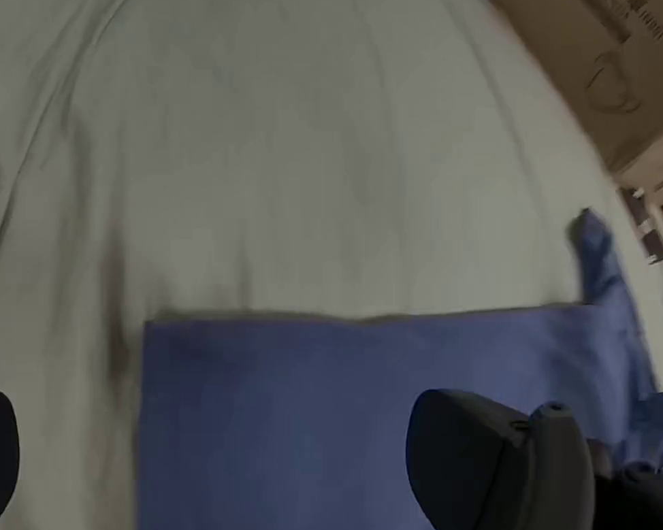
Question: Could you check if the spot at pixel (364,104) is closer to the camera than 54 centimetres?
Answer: Yes.

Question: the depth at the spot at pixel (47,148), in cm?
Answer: 18.3

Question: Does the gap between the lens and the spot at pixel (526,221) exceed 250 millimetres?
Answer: Yes.

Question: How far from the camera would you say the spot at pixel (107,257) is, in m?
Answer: 0.181

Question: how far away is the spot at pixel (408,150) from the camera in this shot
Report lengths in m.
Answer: 0.341

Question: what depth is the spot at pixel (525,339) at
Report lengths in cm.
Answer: 31.9

